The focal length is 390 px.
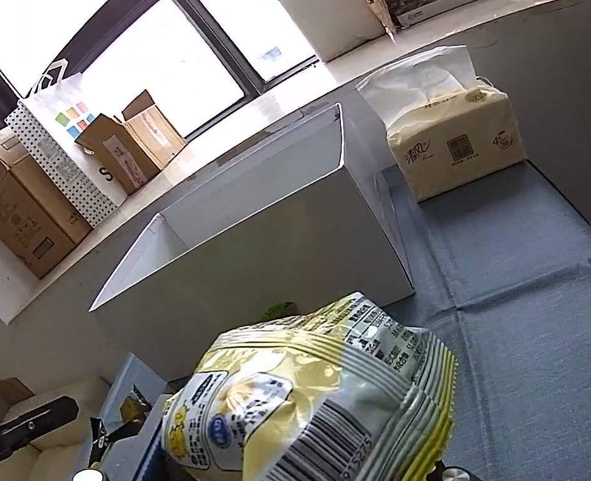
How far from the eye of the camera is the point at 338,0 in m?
0.705

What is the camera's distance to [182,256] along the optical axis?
298 mm

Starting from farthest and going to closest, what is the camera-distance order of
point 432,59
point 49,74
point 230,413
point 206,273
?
point 49,74, point 432,59, point 206,273, point 230,413

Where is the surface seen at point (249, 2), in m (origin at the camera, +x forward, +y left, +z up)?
(0.907, 0.108, 0.651)

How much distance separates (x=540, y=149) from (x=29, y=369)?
131.6 centimetres

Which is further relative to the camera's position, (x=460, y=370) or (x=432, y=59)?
(x=432, y=59)

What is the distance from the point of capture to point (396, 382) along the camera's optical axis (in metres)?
0.078

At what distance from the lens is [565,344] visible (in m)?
0.186

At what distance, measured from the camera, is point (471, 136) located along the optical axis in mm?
346

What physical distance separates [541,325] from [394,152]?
0.222 meters

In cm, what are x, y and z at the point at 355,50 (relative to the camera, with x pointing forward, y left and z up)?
(73.1, -12.6, 39.5)

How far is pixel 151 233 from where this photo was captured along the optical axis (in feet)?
1.602

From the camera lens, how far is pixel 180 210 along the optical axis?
0.511 m

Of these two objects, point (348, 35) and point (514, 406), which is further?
point (348, 35)

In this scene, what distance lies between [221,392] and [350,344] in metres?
0.031

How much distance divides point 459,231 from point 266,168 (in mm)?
240

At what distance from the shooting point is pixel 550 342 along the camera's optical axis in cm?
19.4

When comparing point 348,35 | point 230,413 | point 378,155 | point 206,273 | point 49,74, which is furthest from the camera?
point 49,74

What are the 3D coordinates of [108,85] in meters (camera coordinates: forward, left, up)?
(1.039, 0.560, 0.505)

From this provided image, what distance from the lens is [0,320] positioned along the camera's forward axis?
79.9cm

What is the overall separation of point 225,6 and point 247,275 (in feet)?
3.029

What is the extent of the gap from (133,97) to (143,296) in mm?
954

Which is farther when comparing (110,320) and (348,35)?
(348,35)
